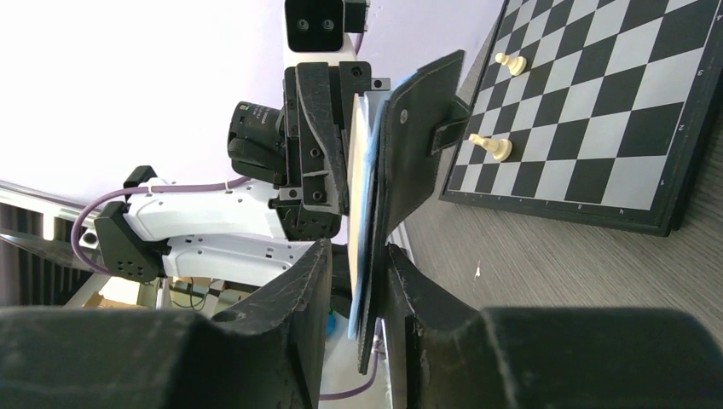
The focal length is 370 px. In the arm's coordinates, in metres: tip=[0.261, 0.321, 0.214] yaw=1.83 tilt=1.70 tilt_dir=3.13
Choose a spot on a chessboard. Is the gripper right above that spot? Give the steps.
Chessboard: pixel (604, 112)
Where the gripper would land: (670, 360)
Error right in the image ≈ 0.081 m (measured parallel to the ground, though from here the point appears left of the landing spot)
Error up in the image ≈ 0.162 m
Image right, in the arm's axes = (cos(yaw), sin(yaw)) = (cos(1.83), sin(1.83)) = (-0.256, 0.967)
Image up, in the arm's axes = (-sin(yaw), cos(yaw)) = (-0.967, -0.256)
Move = error right × image right + error up × image up = 0.081 × (-0.256, 0.967) + 0.162 × (-0.967, -0.256) = (-0.177, 0.037) m
Target = tip + move = (0.261, 0.321) + (-0.177, 0.037) = (0.084, 0.358) m
Length of the move = √((-0.177)² + 0.037²) = 0.181 m
Lined up (within 0.02 m)? 0.181 ≥ 0.02, so no
